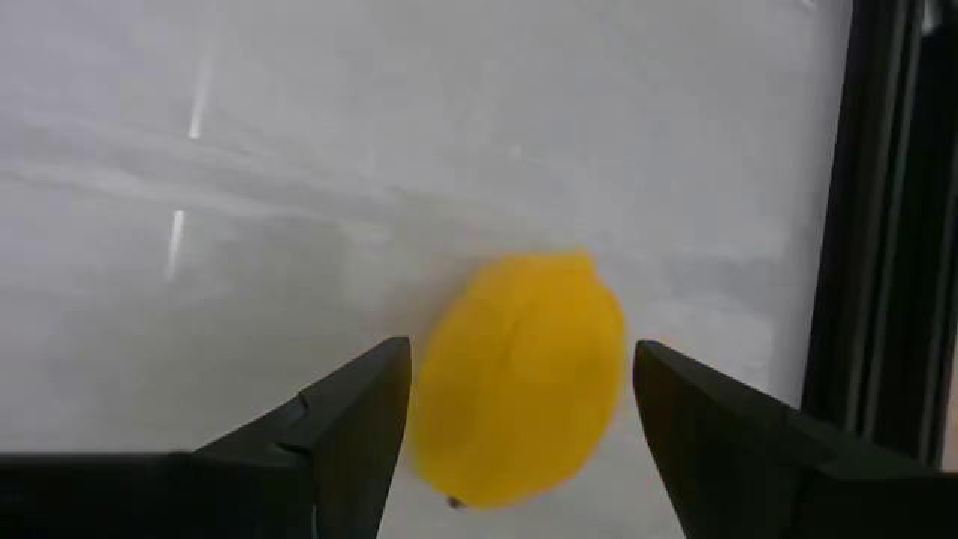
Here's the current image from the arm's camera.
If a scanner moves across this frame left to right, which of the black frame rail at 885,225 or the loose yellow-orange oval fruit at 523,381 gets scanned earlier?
The loose yellow-orange oval fruit.
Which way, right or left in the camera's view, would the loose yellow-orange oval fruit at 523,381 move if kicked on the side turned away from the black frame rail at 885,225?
Right.
